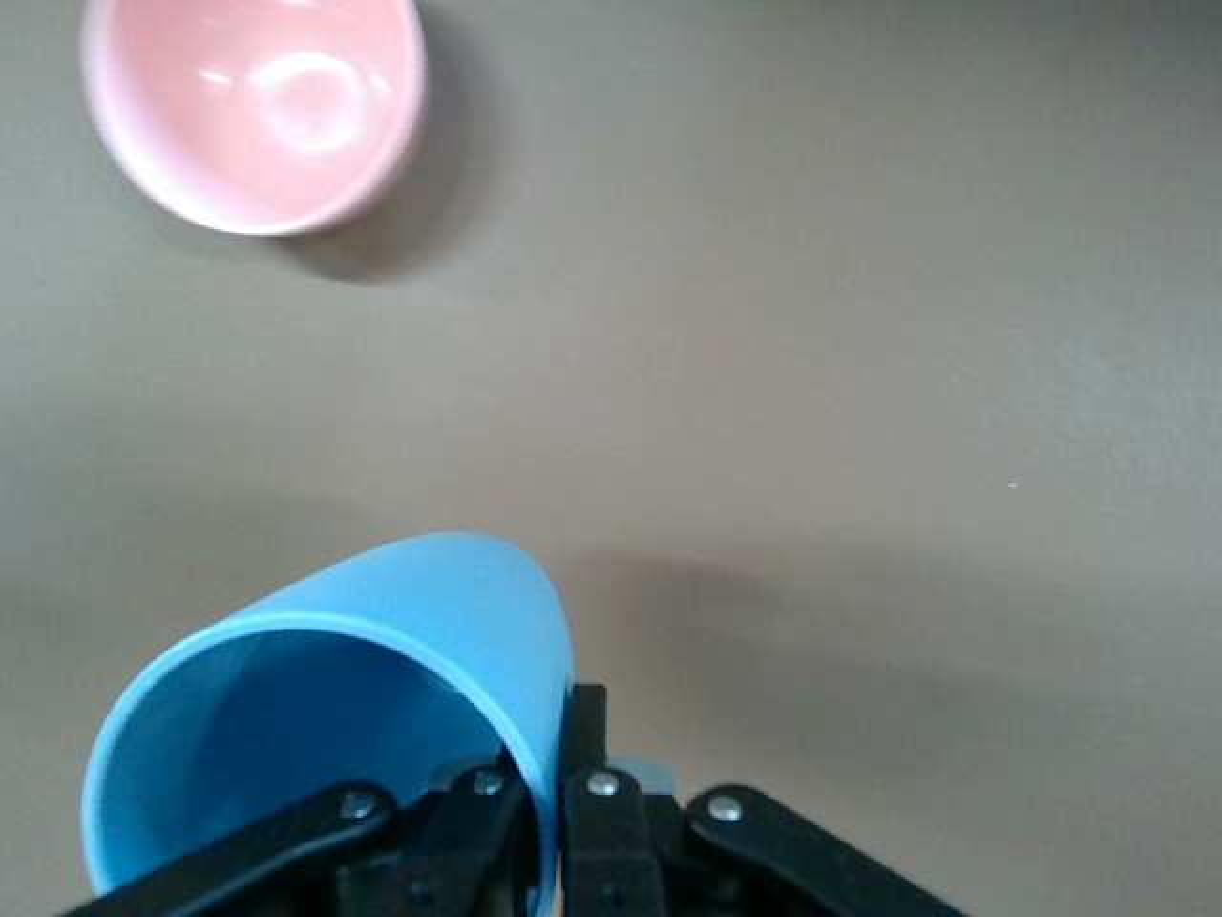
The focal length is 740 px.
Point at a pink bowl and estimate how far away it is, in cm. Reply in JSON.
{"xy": [260, 115], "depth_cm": 33.9}
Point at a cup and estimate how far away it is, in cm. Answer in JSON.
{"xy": [417, 658], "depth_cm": 12.2}
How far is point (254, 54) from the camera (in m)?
0.334
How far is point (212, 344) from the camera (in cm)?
36.1
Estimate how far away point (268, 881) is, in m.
0.094
